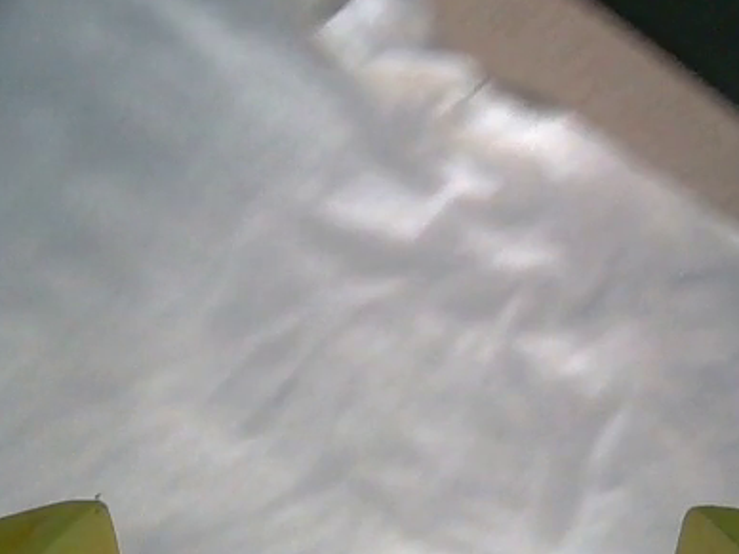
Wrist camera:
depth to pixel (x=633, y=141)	17.1 in
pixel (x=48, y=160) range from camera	9.5 in
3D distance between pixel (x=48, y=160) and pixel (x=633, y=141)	12.8 in
